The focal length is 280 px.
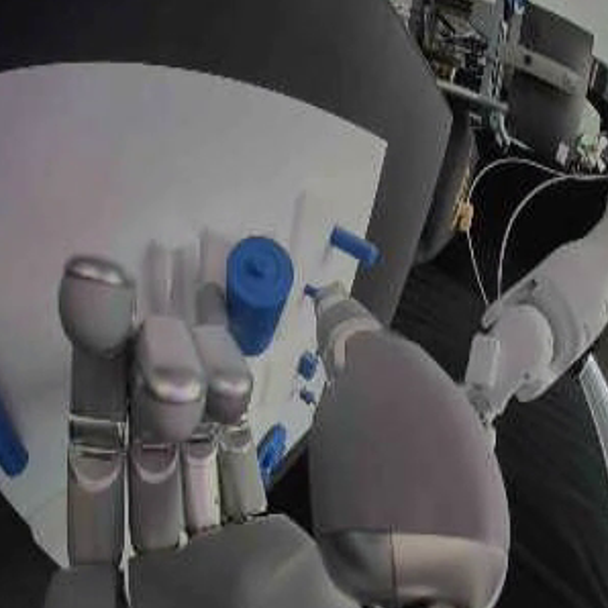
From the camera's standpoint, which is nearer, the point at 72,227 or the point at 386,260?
the point at 72,227

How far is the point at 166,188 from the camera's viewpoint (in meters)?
0.116

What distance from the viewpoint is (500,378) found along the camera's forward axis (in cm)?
28.1

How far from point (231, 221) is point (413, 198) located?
0.426 metres

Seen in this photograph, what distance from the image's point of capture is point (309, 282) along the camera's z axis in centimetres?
25.4

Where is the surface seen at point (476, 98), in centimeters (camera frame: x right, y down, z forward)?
(71.0, -68.5, 92.4)

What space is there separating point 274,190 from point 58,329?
0.463 ft

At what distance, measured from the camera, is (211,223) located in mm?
145

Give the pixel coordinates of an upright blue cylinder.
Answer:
(258, 290)

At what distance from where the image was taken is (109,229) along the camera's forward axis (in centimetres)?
9.8

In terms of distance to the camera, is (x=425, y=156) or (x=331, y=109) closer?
(x=331, y=109)

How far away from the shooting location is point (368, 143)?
0.864 feet

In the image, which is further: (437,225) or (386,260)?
(437,225)

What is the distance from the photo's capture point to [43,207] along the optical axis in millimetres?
71

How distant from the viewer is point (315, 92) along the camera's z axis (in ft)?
0.593

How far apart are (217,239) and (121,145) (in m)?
0.060

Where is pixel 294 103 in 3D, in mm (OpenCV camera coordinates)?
(-3, -104, 164)

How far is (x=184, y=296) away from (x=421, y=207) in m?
0.560
